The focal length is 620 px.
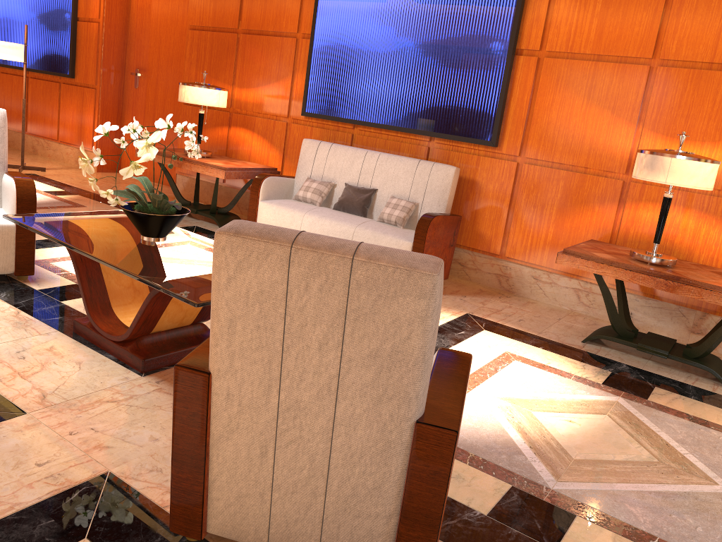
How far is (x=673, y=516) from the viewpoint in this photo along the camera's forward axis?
7.43 feet

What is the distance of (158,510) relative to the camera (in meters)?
1.90

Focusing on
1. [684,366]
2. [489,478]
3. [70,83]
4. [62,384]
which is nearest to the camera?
[489,478]

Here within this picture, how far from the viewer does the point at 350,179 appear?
5.42 metres

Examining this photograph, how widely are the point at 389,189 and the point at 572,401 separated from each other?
2557mm

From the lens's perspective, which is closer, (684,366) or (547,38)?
(684,366)

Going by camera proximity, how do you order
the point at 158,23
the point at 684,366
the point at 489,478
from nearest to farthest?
the point at 489,478 → the point at 684,366 → the point at 158,23

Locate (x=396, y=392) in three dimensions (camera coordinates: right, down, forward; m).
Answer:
(0.08, 0.34, 1.46)

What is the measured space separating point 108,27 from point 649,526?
7840 mm

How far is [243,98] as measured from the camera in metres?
6.45

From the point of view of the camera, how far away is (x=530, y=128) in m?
4.81

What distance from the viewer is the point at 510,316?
4421mm

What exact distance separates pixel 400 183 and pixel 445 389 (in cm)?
363

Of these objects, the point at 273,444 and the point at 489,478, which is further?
the point at 489,478

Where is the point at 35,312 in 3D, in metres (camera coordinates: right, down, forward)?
(-1.70, 0.35, 3.26)

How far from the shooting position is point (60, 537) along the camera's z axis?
1732 mm

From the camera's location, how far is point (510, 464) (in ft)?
8.05

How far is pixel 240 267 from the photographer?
1.46 meters

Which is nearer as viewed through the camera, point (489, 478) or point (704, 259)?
point (489, 478)

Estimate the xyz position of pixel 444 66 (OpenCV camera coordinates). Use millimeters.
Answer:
(682, -1463, 5103)

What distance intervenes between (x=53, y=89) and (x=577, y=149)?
6.97 m

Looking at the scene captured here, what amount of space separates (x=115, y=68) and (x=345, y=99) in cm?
386

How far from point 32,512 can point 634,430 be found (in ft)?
8.16
